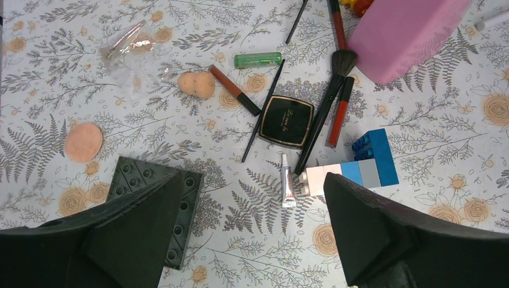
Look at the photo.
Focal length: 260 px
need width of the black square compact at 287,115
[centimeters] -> approximately 6.5 cm
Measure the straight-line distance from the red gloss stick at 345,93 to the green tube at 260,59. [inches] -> approximately 5.1 in
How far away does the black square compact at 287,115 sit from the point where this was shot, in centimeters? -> approximately 34.9 cm
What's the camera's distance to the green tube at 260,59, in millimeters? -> approximately 374 mm
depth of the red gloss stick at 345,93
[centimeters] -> approximately 35.6 cm
